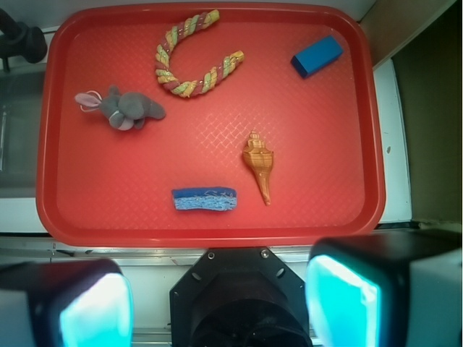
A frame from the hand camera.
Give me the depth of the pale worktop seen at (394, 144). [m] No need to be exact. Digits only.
0.30
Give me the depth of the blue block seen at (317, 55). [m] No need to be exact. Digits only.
0.30
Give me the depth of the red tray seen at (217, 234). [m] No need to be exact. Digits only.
0.27
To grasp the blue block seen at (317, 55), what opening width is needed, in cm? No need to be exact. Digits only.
3
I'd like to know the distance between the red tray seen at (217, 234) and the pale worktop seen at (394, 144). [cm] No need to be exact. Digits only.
26
